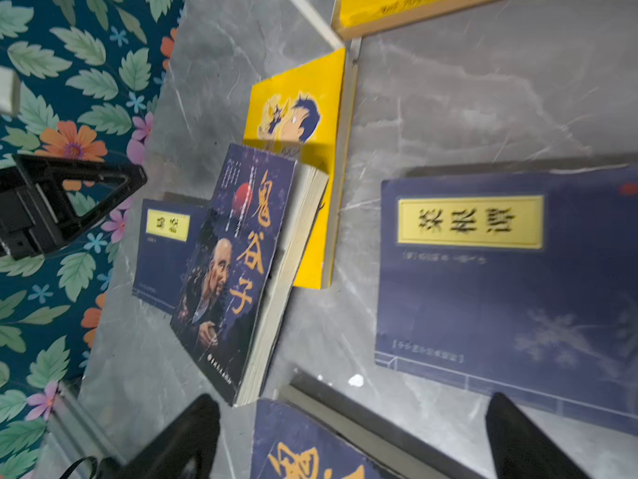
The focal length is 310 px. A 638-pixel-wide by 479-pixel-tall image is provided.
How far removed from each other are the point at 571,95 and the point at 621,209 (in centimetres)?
8.2

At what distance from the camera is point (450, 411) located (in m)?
0.205

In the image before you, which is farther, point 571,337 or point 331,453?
point 331,453

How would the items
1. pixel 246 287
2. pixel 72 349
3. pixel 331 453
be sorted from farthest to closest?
pixel 72 349, pixel 246 287, pixel 331 453

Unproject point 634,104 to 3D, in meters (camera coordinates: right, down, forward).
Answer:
(0.190, -0.076, 0.169)

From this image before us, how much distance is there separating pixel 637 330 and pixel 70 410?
2.338 feet

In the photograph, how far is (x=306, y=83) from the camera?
318 mm

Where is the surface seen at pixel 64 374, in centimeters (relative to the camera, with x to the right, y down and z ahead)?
(-43.6, 21.8, 59.7)

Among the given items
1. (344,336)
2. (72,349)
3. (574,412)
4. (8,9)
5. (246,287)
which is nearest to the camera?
(574,412)

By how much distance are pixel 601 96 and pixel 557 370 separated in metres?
0.161

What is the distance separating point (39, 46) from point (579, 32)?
69.9 centimetres

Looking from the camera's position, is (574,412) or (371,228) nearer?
(574,412)

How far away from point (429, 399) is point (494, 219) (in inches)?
4.86

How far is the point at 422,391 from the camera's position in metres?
0.218

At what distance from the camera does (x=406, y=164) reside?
0.838 ft

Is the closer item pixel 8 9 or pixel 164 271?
pixel 164 271

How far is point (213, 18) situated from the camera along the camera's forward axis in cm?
50.9

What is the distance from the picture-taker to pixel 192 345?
0.344m

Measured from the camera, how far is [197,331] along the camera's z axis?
0.343 metres

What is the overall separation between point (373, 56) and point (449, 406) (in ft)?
0.949

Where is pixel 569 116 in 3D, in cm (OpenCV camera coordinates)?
(16.5, -7.6, 18.9)

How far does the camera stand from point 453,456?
19.9 cm

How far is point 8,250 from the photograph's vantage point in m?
0.248
